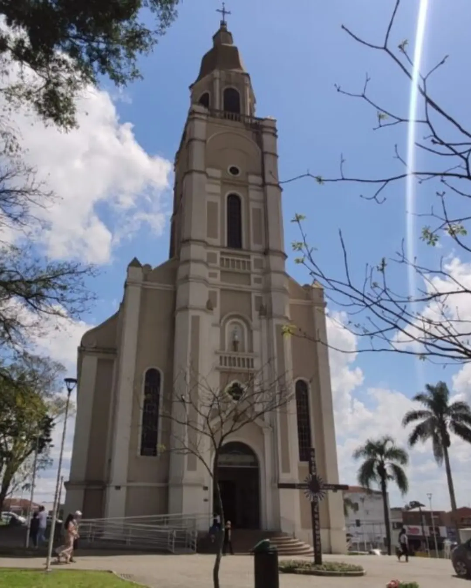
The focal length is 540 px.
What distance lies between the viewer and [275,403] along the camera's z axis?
22.2 metres

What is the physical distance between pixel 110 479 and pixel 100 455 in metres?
2.19

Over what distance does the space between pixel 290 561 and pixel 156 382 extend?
10.8 meters

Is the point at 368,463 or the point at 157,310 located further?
the point at 368,463

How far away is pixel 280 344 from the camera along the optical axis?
24.9m

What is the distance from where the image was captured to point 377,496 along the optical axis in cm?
6888

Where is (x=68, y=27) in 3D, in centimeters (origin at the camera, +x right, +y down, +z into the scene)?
(-269, -431, 870)

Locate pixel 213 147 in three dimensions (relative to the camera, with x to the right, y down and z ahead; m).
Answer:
(-1.23, -8.04, 29.47)

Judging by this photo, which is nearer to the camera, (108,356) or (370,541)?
(108,356)

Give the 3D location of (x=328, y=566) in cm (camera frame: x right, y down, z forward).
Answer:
(246, 720, 1427)

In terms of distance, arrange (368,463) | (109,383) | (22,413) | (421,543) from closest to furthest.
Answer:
(22,413) < (109,383) < (368,463) < (421,543)

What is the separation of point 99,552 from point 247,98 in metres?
25.9

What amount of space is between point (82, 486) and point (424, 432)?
68.9ft

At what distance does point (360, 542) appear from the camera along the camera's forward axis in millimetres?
62781

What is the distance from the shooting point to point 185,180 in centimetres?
2822

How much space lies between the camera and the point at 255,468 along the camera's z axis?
23.0 meters

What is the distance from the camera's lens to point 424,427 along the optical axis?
1315 inches

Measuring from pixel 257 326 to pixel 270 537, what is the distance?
929 cm

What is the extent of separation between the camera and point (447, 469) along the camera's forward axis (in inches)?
1275

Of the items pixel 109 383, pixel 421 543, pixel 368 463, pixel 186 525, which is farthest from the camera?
pixel 421 543

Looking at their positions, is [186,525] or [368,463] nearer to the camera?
[186,525]

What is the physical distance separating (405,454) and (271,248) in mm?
19132

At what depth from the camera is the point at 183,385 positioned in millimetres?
23094
